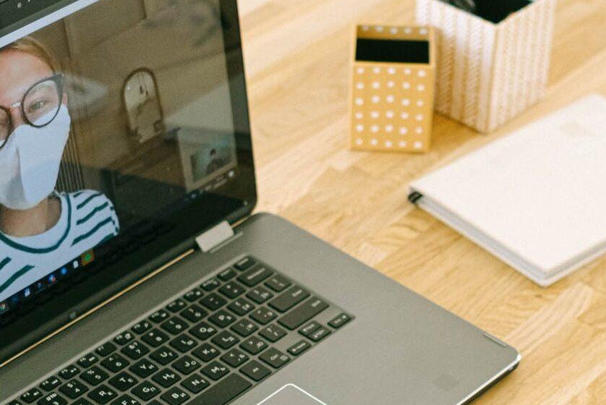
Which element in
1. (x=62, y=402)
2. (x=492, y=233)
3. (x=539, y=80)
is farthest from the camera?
(x=539, y=80)

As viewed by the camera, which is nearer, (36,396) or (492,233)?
(36,396)

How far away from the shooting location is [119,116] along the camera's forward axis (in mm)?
1004

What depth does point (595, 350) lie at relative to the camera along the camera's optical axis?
42.1 inches

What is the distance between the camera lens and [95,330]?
3.40 ft

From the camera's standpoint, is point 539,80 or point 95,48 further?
point 539,80

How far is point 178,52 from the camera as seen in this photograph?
1028 mm

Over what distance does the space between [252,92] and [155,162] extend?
0.40 meters

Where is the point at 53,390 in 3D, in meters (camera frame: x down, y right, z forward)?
(0.16, -0.22, 0.96)

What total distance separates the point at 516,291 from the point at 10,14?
566 mm

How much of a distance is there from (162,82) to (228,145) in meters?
0.12

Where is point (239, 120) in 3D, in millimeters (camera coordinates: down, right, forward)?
(-81, -63, 1107)

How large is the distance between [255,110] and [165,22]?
41 centimetres

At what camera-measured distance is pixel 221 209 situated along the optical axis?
1.14m

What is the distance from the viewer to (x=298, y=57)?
1.49 m

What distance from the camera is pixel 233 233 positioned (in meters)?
1.15

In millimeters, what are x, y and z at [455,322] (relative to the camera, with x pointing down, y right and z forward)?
(115, 146, 1063)

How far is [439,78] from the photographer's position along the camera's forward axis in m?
1.37

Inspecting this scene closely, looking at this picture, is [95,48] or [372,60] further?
[372,60]

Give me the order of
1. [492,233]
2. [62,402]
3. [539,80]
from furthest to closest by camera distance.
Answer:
[539,80] > [492,233] > [62,402]

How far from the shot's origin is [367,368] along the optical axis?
1.01m

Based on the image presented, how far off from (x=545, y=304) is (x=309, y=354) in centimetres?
26

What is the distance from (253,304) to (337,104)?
42cm
